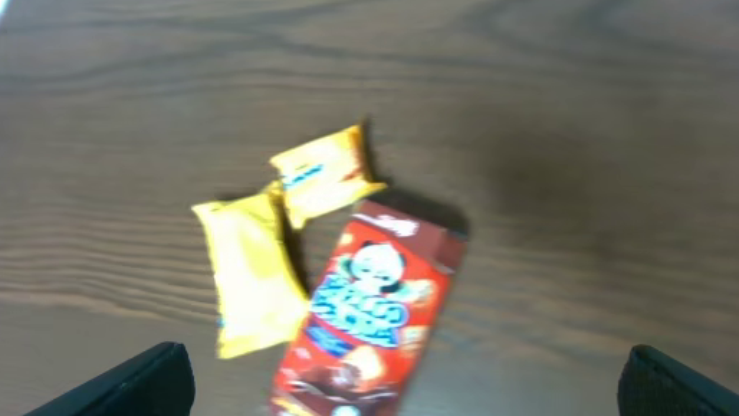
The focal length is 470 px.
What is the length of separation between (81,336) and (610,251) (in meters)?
0.40

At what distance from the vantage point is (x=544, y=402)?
277 millimetres

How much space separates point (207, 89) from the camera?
16.72 inches

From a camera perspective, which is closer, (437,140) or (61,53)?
(437,140)

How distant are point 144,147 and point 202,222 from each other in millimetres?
100

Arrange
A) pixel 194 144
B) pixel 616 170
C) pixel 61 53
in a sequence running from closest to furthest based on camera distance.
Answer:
pixel 616 170 < pixel 194 144 < pixel 61 53

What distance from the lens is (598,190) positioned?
30.4 centimetres

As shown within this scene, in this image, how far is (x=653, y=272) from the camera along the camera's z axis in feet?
0.92

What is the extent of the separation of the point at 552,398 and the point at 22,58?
1.946 ft

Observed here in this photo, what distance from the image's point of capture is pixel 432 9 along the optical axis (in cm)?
38.6

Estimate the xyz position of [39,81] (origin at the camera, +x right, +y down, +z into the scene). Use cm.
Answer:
(-33.2, -12.8, 49.0)

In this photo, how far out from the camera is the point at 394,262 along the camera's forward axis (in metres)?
0.29

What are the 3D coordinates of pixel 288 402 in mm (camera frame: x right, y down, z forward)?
(-48, 115, 282)

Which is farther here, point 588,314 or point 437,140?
point 437,140

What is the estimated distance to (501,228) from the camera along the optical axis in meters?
0.32

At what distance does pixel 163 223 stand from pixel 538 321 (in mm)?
300

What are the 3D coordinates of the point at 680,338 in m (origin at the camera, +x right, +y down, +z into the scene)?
(0.186, 0.078, 0.265)

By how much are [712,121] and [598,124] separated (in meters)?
0.07

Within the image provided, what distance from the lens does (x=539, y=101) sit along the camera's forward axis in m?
0.34

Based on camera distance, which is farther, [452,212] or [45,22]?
[45,22]

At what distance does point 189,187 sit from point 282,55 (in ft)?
0.46

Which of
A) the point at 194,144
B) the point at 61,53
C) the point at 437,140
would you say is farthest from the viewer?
the point at 61,53

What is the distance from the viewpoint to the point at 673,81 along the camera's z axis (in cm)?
31.1
